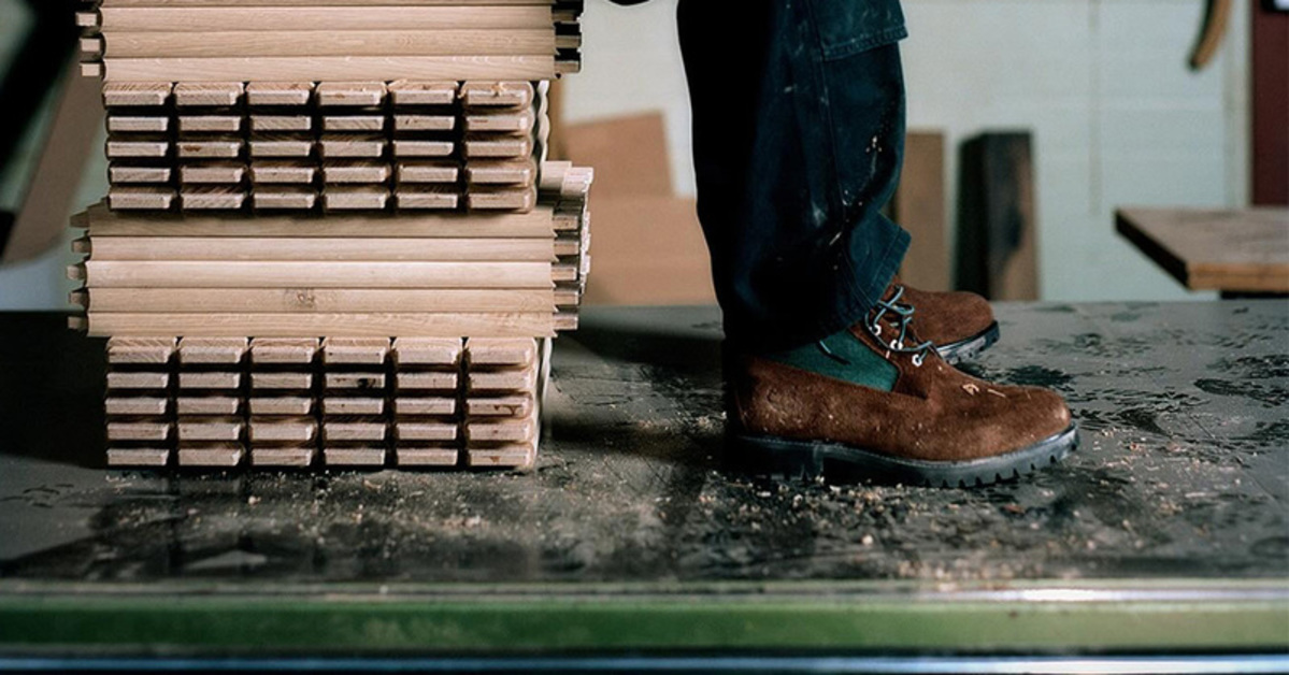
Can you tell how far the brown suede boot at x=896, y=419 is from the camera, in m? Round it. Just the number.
1.8

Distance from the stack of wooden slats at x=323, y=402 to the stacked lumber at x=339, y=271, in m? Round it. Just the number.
0.1

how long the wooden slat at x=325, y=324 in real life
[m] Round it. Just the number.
0.4

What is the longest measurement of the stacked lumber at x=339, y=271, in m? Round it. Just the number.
0.5

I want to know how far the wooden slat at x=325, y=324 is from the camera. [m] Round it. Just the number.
1.8

